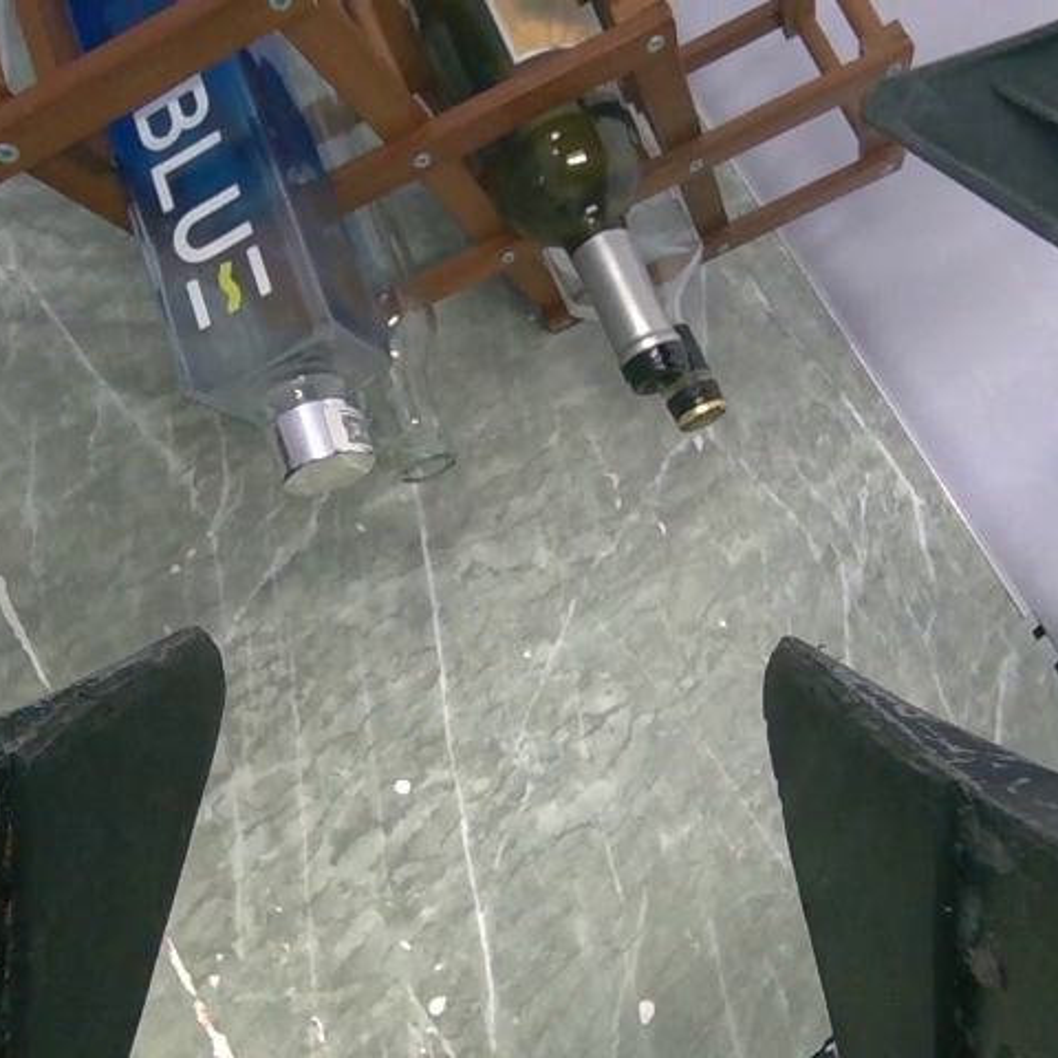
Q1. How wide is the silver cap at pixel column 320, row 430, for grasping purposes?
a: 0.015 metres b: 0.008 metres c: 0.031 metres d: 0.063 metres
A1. c

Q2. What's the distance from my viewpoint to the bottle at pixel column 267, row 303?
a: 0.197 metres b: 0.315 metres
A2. b

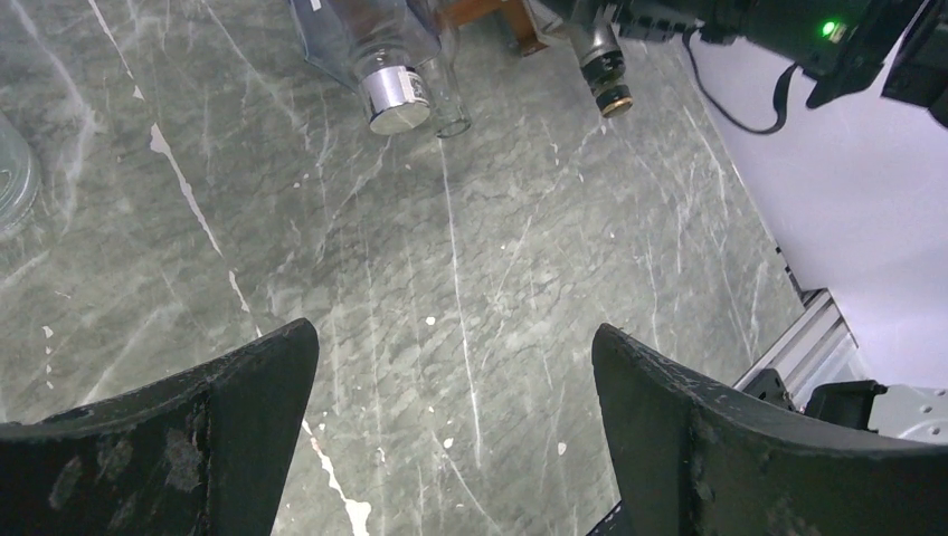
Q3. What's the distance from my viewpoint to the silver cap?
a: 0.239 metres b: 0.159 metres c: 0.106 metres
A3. a

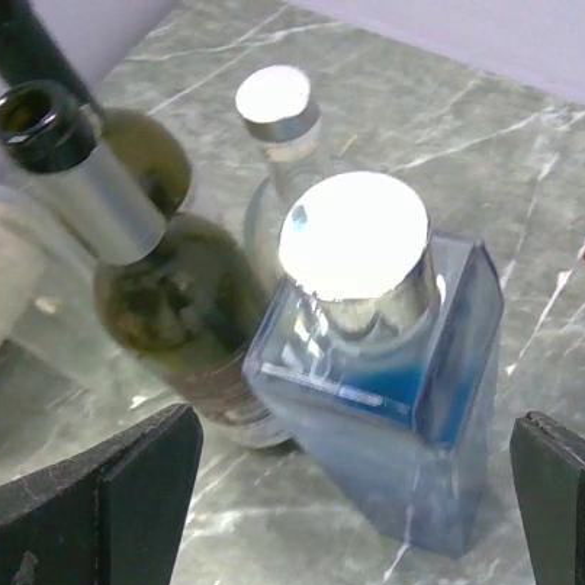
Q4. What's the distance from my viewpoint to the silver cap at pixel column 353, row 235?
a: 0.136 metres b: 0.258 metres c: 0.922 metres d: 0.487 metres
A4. a

